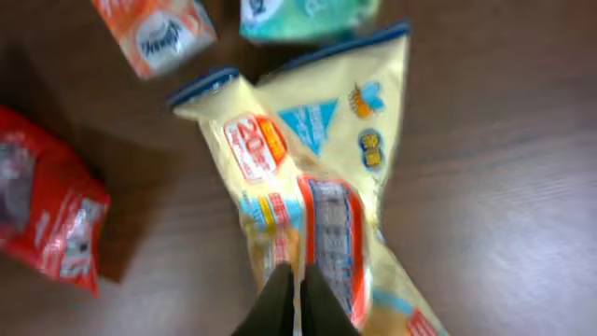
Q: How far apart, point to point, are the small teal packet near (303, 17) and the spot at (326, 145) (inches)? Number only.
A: 2.9
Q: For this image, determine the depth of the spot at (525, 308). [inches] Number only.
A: 8.5
